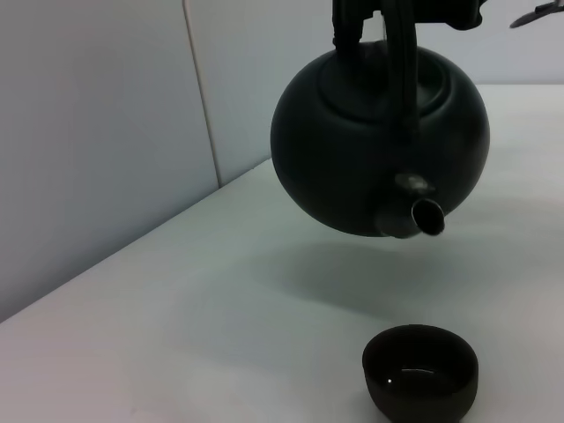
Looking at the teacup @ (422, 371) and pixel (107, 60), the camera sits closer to the teacup @ (422, 371).
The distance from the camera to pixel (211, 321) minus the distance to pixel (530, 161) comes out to -14.9 cm.
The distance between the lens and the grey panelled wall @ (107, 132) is 43.7 cm.
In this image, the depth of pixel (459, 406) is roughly 22.9 cm.
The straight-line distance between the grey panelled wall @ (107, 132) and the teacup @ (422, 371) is 30.5 cm.
